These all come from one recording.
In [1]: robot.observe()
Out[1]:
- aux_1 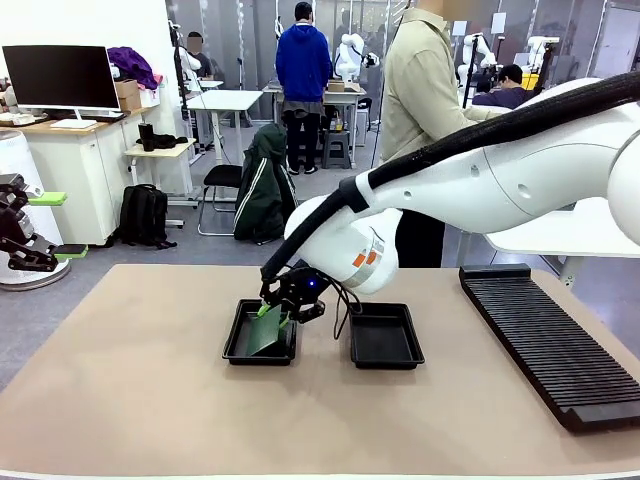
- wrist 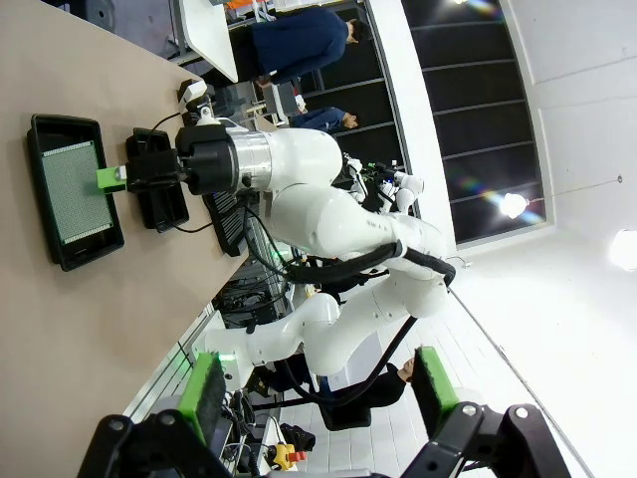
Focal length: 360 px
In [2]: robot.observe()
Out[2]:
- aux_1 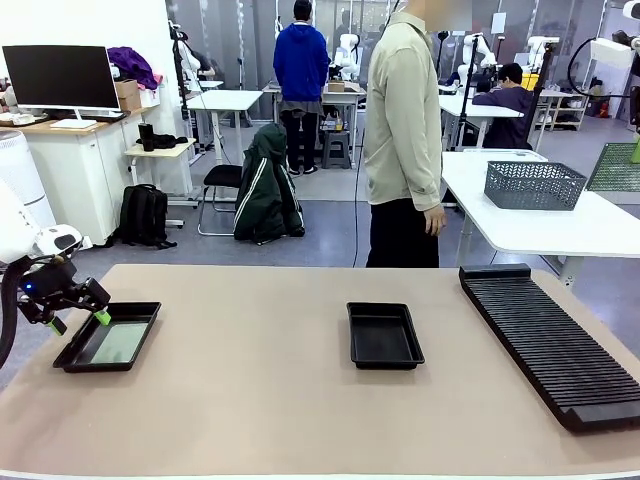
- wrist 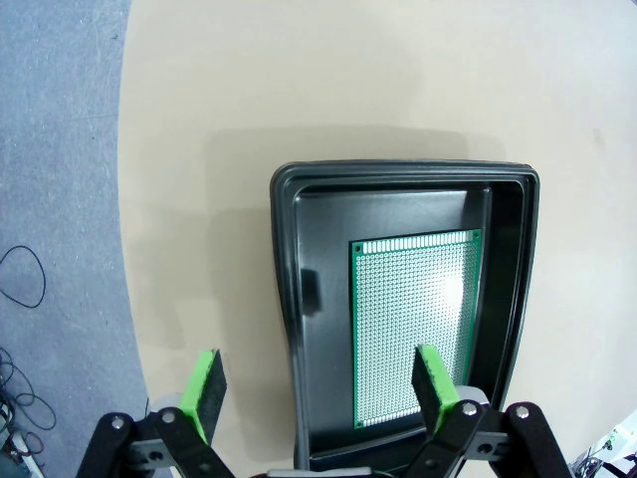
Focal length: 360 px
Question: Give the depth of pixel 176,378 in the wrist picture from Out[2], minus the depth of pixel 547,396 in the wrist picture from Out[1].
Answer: -2.1 m

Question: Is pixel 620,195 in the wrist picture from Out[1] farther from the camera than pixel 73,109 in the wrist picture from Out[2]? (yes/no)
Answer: yes

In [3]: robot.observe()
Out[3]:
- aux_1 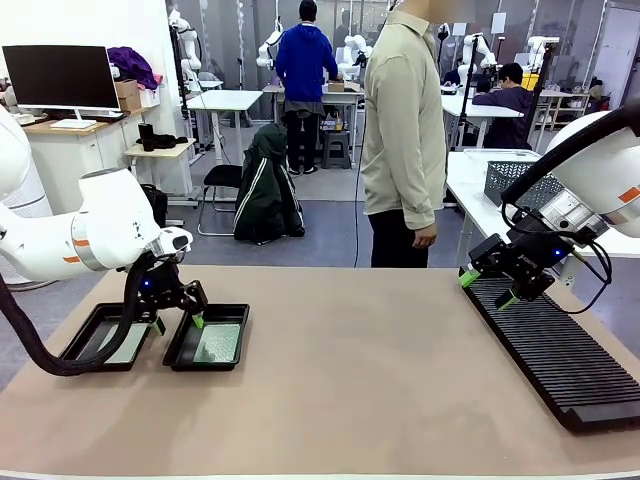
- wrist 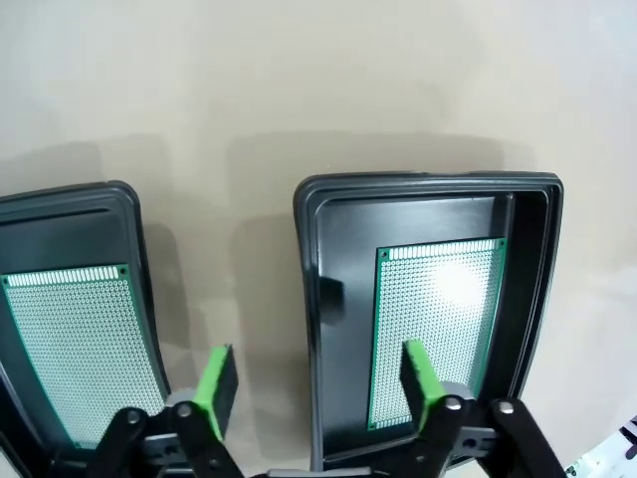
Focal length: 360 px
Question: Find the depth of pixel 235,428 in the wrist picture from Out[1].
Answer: approx. 1.0 m

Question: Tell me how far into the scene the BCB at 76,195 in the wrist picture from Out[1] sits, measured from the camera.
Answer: approx. 0.4 m

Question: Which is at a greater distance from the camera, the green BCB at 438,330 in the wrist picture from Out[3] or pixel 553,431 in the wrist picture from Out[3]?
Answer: pixel 553,431 in the wrist picture from Out[3]

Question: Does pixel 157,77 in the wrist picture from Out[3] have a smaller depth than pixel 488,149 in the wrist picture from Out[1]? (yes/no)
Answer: yes

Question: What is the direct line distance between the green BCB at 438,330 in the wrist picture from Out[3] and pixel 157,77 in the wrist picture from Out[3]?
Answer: approx. 0.2 m

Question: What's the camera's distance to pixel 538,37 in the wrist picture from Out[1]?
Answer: approx. 3.7 m

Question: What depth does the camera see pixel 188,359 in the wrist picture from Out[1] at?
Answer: approx. 0.9 m

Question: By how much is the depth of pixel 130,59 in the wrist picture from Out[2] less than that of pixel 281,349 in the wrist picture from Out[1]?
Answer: 0.8 m

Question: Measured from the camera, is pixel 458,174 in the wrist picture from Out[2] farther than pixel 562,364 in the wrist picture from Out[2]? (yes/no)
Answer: no

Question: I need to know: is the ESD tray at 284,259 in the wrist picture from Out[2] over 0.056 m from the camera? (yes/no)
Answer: yes

